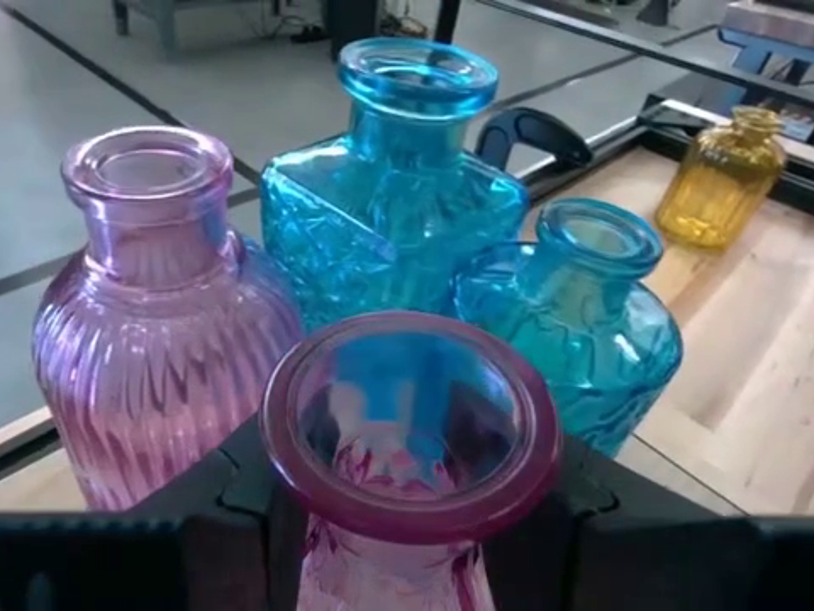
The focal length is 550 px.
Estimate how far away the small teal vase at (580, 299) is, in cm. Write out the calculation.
True span ≈ 4.9 cm
Opposite edges: (528, 243), (663, 388)
Span in pixels = √((663 - 528)² + (388 - 243)²) = 198 px
Depth = focal length · true span / span in pixels = 550 · 4.9 / 198 = 13.6 cm
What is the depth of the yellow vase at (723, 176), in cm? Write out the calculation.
True span ≈ 6.3 cm
Opposite edges: (687, 154), (764, 201)
Span in pixels = √((764 - 687)² + (201 - 154)²) = 90 px
Depth = focal length · true span / span in pixels = 550 · 6.3 / 90 = 38.5 cm
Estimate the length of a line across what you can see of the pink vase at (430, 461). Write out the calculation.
True span ≈ 3.6 cm
Opposite edges: (272, 461), (557, 461)
Span in pixels = 557 - 272 = 285 px
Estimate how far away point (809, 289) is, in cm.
39.7
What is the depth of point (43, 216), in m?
1.914
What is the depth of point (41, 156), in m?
2.238
